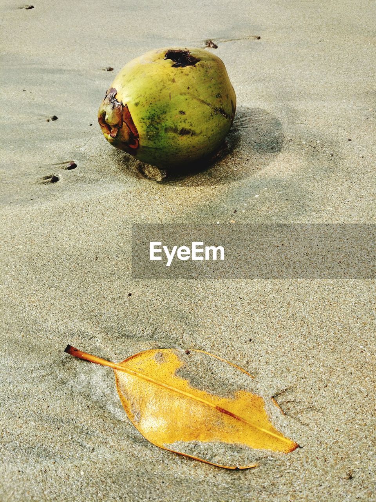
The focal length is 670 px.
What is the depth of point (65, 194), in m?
1.09
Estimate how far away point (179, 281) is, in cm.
94.4
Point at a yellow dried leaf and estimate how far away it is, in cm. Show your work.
Location: (194, 408)
Edge pixels: (67, 347), (292, 450)
Size in pixels = √((292 - 67)² + (450 - 347)²) = 247 px
Physical size ≈ 29.4 cm
Depth = focal length × physical size / size in pixels = 670 × 29.4 / 247 = 79.7 cm
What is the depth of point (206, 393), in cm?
81.6
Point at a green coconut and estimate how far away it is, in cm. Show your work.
Location: (169, 107)
Edge pixels: (100, 127), (232, 88)
Size in pixels = √((232 - 100)² + (127 - 88)²) = 138 px
Physical size ≈ 20.7 cm
Depth = focal length × physical size / size in pixels = 670 × 20.7 / 138 = 100.5 cm
